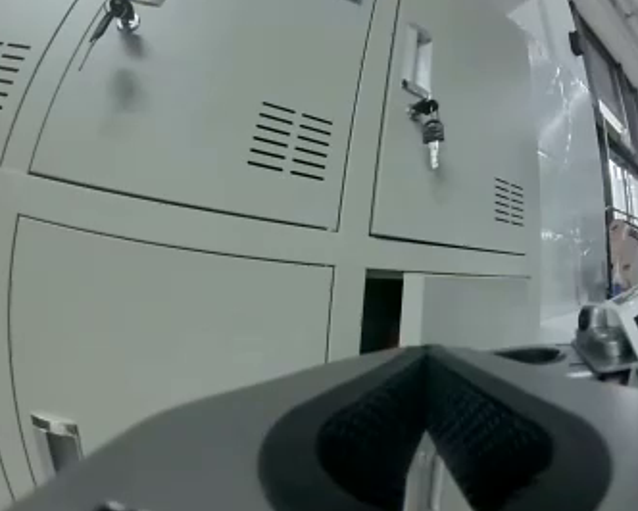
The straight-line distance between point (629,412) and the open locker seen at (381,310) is 0.252 m.
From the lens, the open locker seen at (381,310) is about 0.288 m away.
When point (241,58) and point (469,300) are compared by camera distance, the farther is point (469,300).
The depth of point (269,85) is 0.241 m.
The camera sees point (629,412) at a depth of 0.036 m.
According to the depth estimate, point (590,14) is 1.780 m from the camera.
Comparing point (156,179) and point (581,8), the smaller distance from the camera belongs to point (156,179).
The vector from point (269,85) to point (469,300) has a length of 0.306 m.
